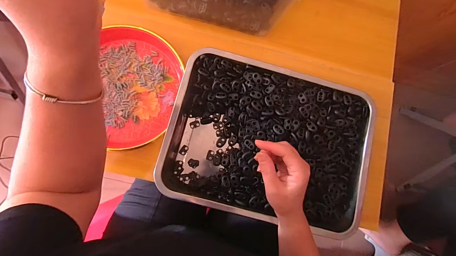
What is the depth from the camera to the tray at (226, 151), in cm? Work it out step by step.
Edge pixels: (170, 117), (368, 167)
Actual size across the line of sight ≈ 35.5 cm
Apparent size = sqrt((368 - 170)^2 + (167 - 117)^2) = 204 px
Focal length ≈ 230 px
Depth = focal length * actual size / apparent size = 230 * 35.5 / 204 = 40.0 cm
